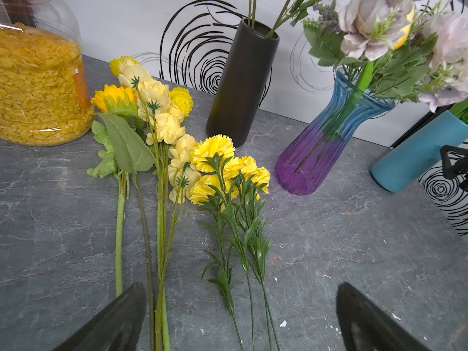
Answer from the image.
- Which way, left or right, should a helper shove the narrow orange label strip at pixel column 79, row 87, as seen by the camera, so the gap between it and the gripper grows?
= left
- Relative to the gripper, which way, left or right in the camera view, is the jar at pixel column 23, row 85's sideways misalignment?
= left
